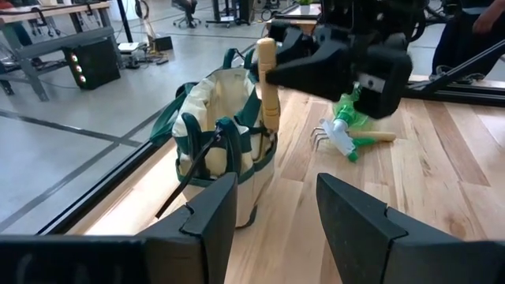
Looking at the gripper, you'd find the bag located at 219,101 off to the left in this shot.
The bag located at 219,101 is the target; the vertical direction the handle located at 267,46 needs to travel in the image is down.
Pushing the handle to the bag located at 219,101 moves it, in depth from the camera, farther
